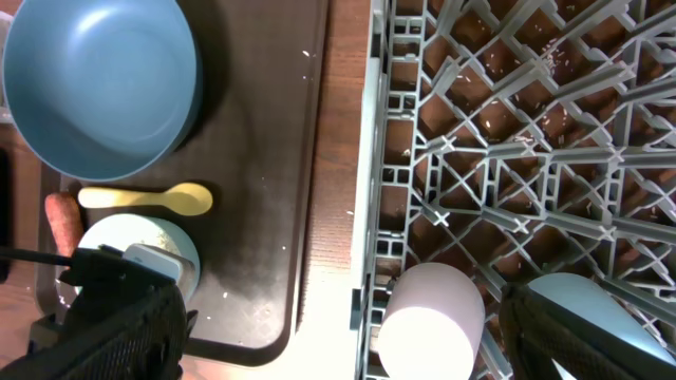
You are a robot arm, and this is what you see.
Is the separation between the carrot and the tool tip below 30 in?
Yes
